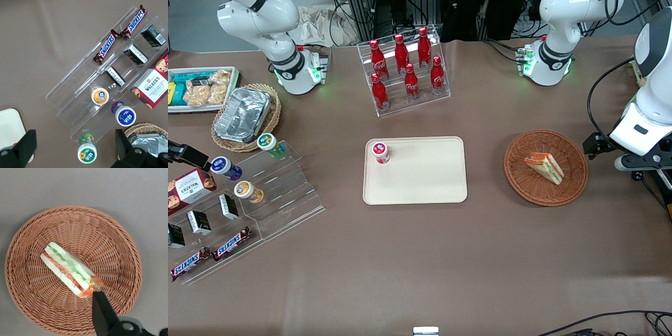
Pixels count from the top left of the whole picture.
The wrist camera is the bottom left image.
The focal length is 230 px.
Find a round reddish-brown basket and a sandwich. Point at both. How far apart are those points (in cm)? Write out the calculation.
Round reddish-brown basket: at (42, 299), depth ≈ 55.3 cm
Sandwich: at (71, 276), depth ≈ 44.0 cm
Offset across the image ≈ 10.4 cm
Depth offset = 55.3 − 44.0 = 11.3 cm
Total distance = √(offset across the image² + depth offset²) = √(10.4² + 11.3²) = 15.4 cm
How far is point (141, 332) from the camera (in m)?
0.10
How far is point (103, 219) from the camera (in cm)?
47.3
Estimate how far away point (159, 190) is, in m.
0.50
